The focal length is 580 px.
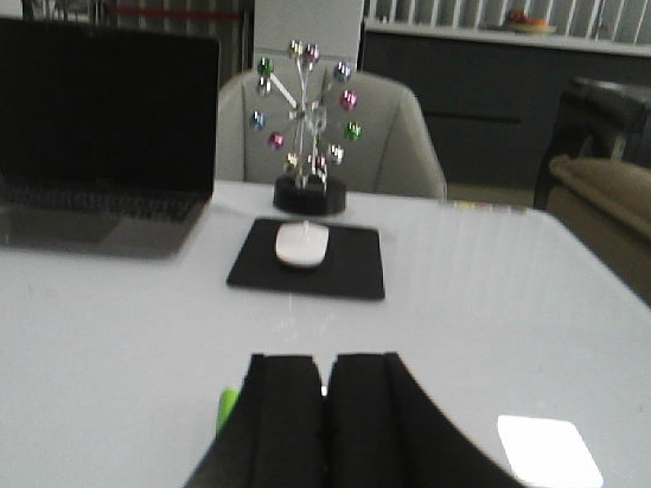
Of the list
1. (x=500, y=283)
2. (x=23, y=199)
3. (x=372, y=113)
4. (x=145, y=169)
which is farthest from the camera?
(x=372, y=113)

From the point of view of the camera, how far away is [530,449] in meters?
0.41

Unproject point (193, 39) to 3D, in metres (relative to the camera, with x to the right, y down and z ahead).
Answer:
(-0.177, -0.275, 0.783)

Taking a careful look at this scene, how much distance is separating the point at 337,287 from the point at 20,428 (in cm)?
31.3

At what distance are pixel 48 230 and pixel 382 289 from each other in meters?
0.39

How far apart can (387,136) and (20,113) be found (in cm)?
56.6

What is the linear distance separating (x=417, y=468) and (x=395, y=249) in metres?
0.64

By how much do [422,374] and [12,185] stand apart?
62.1 centimetres

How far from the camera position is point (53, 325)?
0.50m

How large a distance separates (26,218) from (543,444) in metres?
0.60

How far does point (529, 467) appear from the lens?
1.280 ft

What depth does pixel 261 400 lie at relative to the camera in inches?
3.84

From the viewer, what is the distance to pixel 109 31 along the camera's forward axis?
78.0 centimetres

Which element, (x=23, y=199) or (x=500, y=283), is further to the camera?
(x=23, y=199)

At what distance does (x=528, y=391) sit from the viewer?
468mm

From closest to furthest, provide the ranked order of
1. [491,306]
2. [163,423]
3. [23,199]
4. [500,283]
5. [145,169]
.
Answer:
[163,423] → [491,306] → [500,283] → [23,199] → [145,169]

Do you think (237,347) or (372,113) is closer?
(237,347)

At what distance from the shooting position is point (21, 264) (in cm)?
60.0

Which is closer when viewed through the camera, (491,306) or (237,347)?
(237,347)

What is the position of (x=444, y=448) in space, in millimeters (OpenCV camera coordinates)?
(17, 30, 85)

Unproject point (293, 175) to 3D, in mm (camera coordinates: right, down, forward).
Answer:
(-47, -100, 847)

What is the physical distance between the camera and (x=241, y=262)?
641 mm

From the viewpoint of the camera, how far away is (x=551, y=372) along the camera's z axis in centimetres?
49.6
